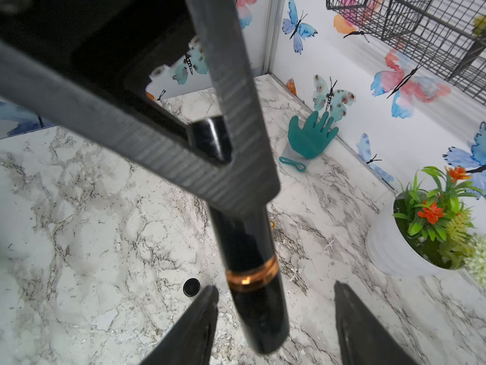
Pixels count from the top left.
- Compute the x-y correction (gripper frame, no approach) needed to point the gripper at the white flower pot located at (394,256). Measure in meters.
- 0.194m to the right, then 0.157m down.
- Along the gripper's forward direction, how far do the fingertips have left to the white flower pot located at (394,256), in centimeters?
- About 18.0cm.
